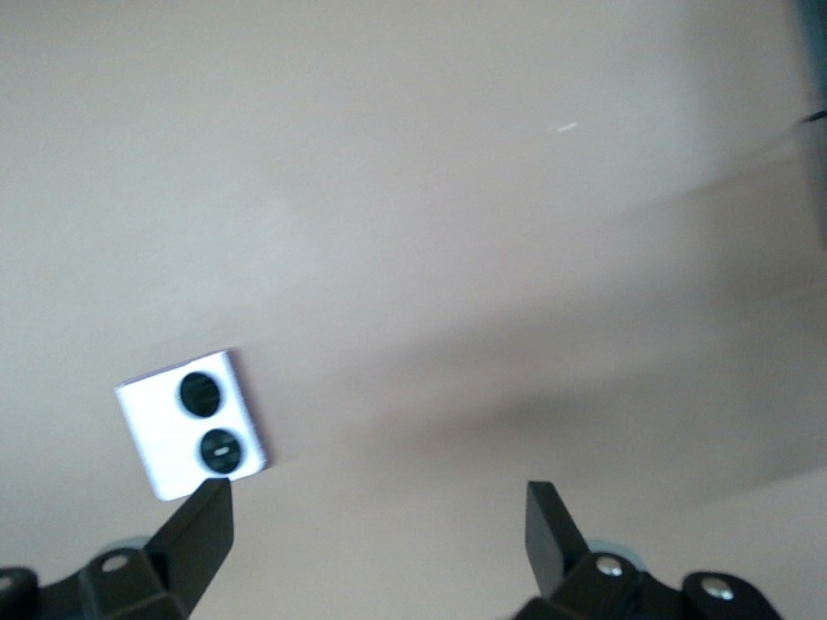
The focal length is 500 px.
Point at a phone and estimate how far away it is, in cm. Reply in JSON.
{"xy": [191, 420], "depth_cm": 34.2}
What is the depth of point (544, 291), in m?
0.342
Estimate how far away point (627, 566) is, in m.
0.104
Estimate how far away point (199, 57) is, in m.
0.332
